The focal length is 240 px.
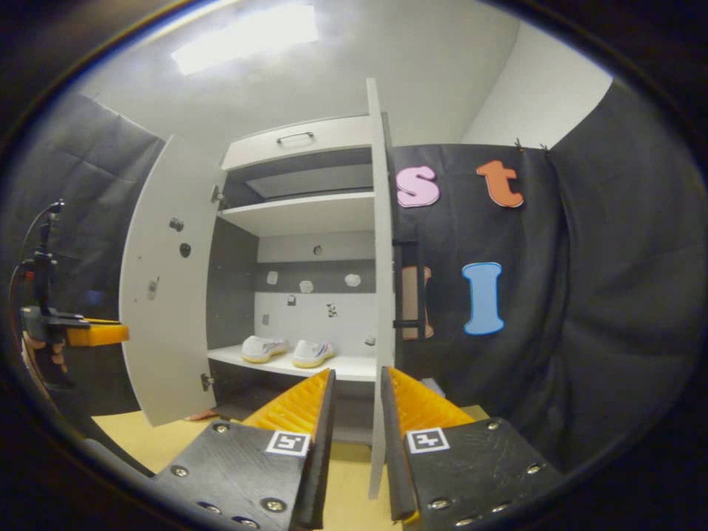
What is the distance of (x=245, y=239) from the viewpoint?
2.412 ft

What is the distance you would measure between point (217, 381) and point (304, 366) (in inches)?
10.96

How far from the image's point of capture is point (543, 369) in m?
0.66

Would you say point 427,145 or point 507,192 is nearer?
point 507,192

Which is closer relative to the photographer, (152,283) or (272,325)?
(152,283)

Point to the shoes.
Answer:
(262, 348)

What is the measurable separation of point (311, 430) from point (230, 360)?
519mm

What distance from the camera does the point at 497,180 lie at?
2.745ft

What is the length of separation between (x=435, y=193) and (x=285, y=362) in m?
0.90

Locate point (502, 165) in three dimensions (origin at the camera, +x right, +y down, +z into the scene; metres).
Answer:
(0.687, -0.532, 0.848)

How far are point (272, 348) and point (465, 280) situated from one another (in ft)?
2.27

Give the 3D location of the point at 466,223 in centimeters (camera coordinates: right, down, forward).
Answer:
(44.4, -19.3, 84.6)

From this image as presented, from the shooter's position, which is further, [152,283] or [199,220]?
[199,220]

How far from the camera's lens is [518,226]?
0.78 m

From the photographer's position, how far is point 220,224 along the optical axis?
599 mm

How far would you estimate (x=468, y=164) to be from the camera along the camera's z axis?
91.5 cm

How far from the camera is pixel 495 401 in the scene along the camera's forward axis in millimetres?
687

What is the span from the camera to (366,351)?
693 mm
